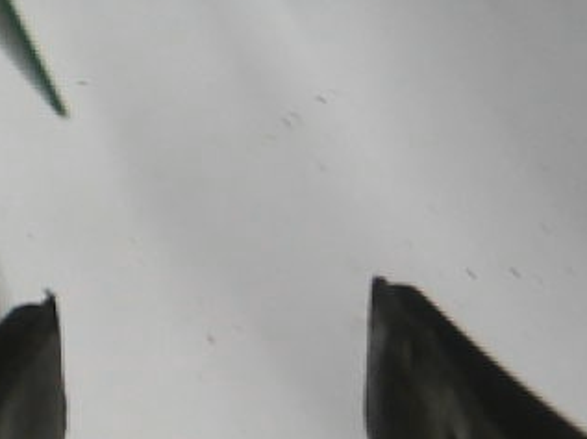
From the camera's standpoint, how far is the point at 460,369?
3.73 inches

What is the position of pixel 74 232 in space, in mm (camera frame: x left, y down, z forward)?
(79, 5, 329)

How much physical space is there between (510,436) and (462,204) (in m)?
0.253

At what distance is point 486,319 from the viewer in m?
0.314

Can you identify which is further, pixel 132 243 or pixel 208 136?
pixel 208 136

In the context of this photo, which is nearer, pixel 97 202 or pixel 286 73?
pixel 97 202

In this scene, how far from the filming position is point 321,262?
32.3 cm

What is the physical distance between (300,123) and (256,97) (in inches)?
0.84

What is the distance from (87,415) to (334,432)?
0.078 metres

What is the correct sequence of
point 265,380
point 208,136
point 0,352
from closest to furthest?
point 0,352 → point 265,380 → point 208,136

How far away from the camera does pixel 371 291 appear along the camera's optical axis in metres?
0.311

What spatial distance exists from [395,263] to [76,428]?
0.119 meters

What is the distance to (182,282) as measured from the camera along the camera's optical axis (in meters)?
0.319

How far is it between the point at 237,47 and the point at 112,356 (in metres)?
0.135

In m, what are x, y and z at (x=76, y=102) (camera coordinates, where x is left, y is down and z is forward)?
(0.086, -0.046, 0.355)

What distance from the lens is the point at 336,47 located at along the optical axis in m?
0.366

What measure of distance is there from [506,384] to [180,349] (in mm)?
225

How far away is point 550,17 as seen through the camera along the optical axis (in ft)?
1.218

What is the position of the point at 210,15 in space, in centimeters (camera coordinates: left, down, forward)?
(3.4, -8.5, 37.5)

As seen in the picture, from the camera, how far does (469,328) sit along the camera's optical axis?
312mm

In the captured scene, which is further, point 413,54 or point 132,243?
point 413,54

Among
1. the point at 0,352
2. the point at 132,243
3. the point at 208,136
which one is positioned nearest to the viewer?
the point at 0,352

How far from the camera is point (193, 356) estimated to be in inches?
12.10
